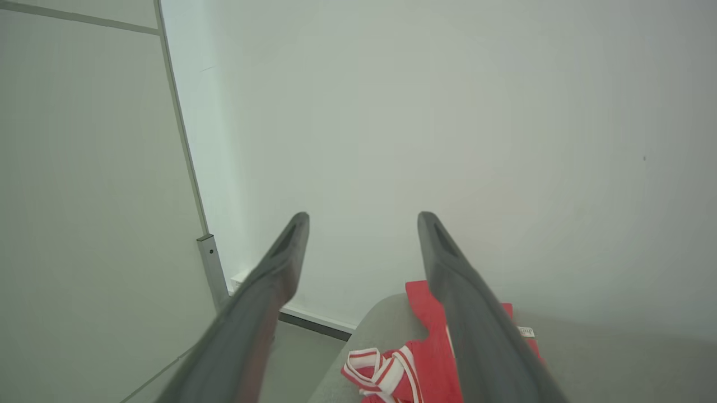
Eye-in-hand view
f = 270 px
- How far away does the point at (459, 296) sit from the point where this was shot? (Unit: cm) Format: JSON
- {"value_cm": 7.5}
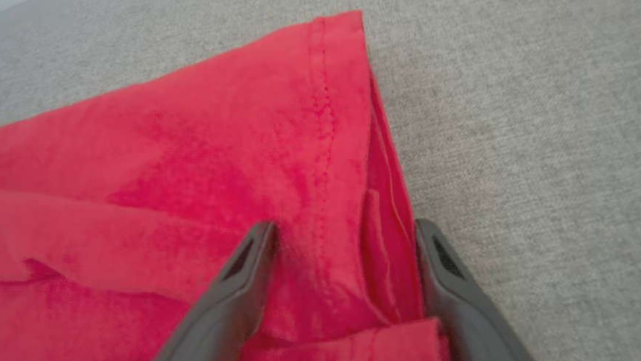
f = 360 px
- How far away does the hem at (325, 114) sit from the point where this was shot? (Unit: cm) Format: JSON
- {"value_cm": 11.1}
